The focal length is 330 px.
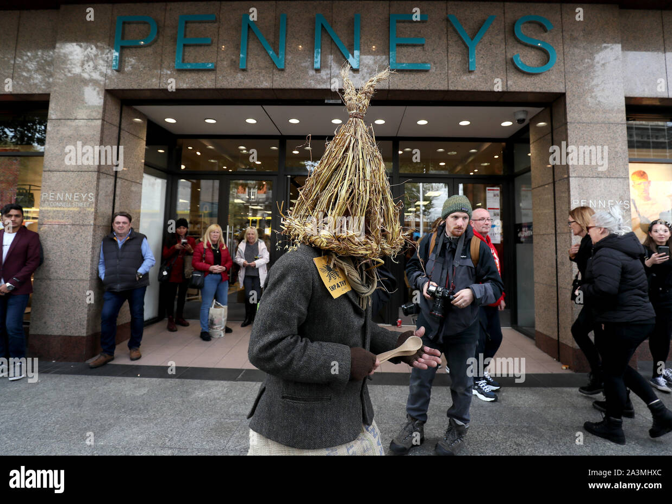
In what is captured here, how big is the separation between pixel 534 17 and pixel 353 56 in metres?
2.70

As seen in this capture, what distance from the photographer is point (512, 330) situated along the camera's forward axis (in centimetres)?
665

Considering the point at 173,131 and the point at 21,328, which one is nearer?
the point at 21,328

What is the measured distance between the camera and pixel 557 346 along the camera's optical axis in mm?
4943

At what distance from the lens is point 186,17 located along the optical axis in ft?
16.5

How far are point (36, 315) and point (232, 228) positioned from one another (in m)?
3.51

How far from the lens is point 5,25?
17.5 feet

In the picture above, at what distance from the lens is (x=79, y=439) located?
110 inches

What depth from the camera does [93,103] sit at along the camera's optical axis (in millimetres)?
4966

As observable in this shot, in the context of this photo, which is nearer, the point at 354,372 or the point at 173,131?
the point at 354,372

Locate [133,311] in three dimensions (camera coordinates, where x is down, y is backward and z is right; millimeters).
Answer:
(857, -4807, -2929)

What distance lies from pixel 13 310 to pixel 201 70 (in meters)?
4.10

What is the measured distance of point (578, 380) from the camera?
4.23 meters

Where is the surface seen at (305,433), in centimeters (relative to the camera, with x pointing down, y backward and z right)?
(68, -125, -11)

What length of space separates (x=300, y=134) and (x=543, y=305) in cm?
542

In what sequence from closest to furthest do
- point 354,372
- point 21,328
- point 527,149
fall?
point 354,372, point 21,328, point 527,149

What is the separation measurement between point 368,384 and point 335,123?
15.0 feet

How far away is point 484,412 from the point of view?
3.37 m

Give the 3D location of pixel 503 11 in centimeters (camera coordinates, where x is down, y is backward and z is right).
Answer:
(-357, -493, 247)

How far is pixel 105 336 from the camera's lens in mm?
4607

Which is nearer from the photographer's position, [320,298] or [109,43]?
[320,298]

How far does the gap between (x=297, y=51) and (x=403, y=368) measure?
15.9ft

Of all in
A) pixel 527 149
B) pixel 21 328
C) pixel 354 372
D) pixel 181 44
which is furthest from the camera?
pixel 527 149
